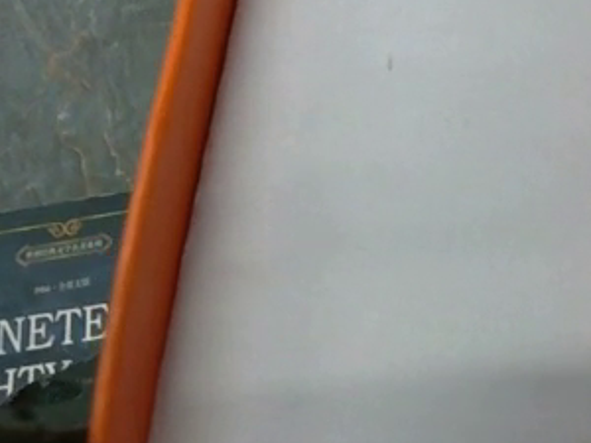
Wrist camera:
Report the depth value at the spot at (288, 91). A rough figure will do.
About 79 mm
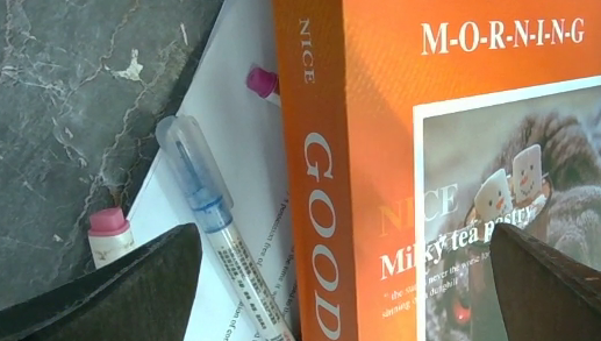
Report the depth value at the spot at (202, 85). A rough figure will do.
About 188 mm
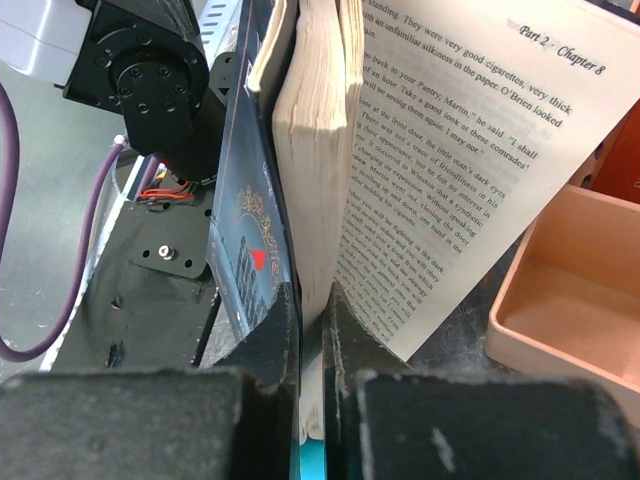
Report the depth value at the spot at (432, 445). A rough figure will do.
About 31 mm
